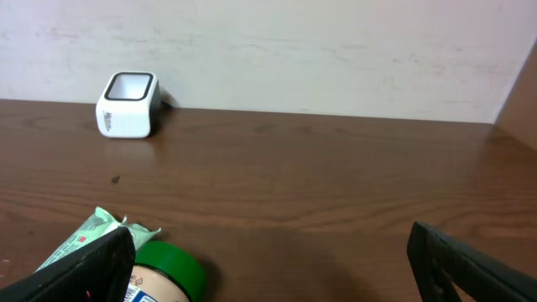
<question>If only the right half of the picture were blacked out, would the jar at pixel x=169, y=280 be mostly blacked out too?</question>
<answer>no</answer>
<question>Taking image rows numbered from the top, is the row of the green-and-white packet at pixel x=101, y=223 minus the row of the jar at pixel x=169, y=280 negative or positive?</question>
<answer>negative</answer>
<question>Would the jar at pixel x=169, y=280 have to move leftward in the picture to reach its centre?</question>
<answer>no</answer>
